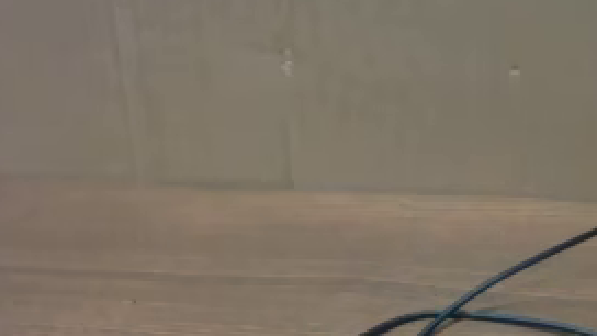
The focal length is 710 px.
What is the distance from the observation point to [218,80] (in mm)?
646

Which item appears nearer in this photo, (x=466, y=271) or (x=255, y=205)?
(x=466, y=271)

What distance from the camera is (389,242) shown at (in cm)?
55.1

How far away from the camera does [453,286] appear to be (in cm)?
48.3

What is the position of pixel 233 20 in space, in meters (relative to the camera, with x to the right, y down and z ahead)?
(-0.050, -0.122, 0.625)

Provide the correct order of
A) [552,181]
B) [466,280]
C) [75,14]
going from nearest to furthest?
1. [466,280]
2. [552,181]
3. [75,14]

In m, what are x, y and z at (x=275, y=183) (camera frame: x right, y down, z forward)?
(-0.018, 0.015, 0.666)

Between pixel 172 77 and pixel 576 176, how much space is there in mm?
362

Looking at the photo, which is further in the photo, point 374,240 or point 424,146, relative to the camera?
point 424,146

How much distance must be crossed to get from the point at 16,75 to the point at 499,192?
1.447ft

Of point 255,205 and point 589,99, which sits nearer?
point 589,99

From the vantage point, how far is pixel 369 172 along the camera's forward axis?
640 millimetres

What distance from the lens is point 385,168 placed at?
2.083 ft

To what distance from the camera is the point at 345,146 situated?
0.637m

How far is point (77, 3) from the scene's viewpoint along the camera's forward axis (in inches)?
25.77

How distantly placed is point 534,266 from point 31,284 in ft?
1.166

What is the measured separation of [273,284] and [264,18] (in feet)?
0.769

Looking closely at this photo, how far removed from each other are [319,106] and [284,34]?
0.067m

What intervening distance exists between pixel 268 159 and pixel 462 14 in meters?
0.214

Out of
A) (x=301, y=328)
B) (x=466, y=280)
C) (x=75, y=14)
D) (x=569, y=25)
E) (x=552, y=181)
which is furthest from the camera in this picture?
(x=75, y=14)

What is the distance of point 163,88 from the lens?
2.172 feet

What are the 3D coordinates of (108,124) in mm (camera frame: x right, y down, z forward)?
(-166, -38, 687)

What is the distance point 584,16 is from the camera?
21.59 inches
